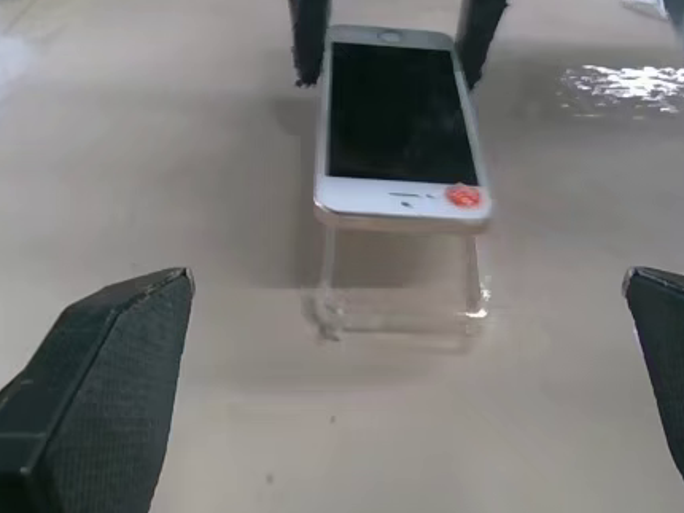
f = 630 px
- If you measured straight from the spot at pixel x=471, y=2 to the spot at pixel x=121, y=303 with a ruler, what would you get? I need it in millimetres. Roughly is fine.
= 217
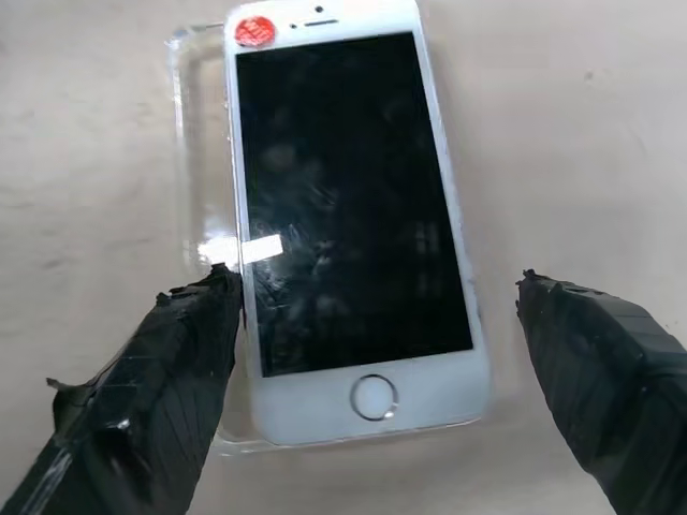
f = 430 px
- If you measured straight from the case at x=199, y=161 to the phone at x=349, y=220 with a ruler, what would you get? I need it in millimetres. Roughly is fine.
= 52
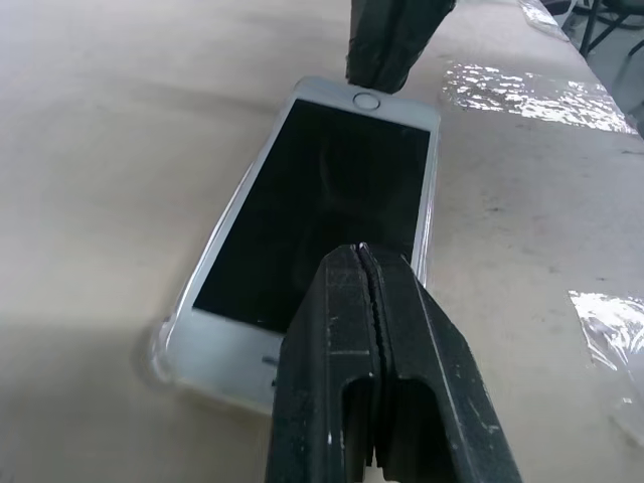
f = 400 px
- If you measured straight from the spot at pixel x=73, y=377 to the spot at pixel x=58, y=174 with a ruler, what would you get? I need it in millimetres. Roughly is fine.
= 67
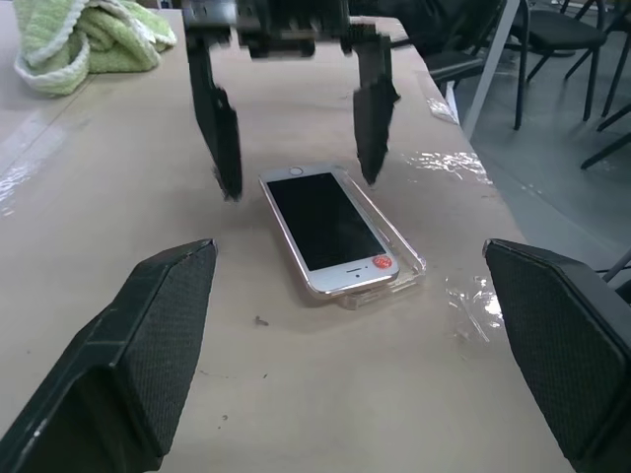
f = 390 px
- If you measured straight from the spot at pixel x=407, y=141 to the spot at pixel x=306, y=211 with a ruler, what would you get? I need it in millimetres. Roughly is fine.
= 146
